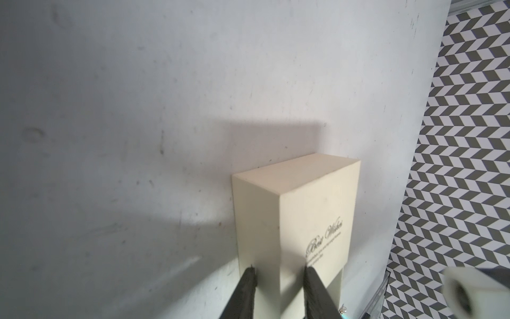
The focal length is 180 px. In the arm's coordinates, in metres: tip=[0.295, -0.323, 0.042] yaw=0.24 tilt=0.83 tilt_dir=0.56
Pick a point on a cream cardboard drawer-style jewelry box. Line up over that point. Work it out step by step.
Cream cardboard drawer-style jewelry box: pixel (294, 197)
Spot straight below the gripper: (266, 268)
Error right in the picture ≈ 0.002 m
Error up in the picture ≈ 0.042 m
Picture right, in the arm's axes = (cos(yaw), sin(yaw)) = (cos(0.24), sin(0.24)) = (0.971, 0.238)
Picture up, in the arm's axes = (-sin(yaw), cos(yaw)) = (-0.238, 0.971)
Move = error right · picture right + error up · picture up = 0.002 · (0.971, 0.238) + 0.042 · (-0.238, 0.971) = (-0.008, 0.041) m
Goal = tip + move = (0.295, -0.323) + (-0.008, 0.041) = (0.287, -0.282) m
Distance to move = √((-0.008)² + 0.041²) = 0.042 m
Lined up to begin with (within 0.02 m)? 0.042 ≥ 0.02, so no
